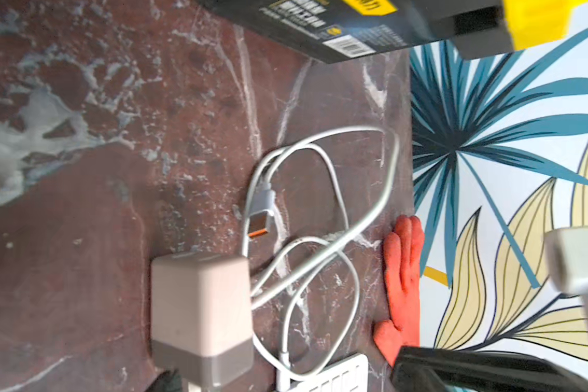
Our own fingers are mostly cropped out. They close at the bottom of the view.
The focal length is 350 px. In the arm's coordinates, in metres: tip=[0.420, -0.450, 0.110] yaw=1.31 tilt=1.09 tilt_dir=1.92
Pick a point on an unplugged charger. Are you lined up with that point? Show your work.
Unplugged charger: at (199, 312)
Going straight down, the gripper lands at: (116, 327)
Gap right in the picture ≈ 0.011 m
Gap up in the picture ≈ 0.008 m
Picture right, in the arm's axes = (cos(yaw), sin(yaw)) = (cos(1.31), sin(1.31)) = (0.258, 0.966)
Picture up, in the arm's axes = (-sin(yaw), cos(yaw)) = (-0.966, 0.258)
Move = gap right × picture right + gap up × picture up = 0.011 × (0.258, 0.966) + 0.008 × (-0.966, 0.258) = (-0.005, 0.013) m
Target = tip + move = (0.420, -0.450) + (-0.005, 0.013) = (0.415, -0.437) m
Length of the move = √((-0.005)² + 0.013²) = 0.014 m
Lined up (within 0.02 m)? 0.014 < 0.02, so yes
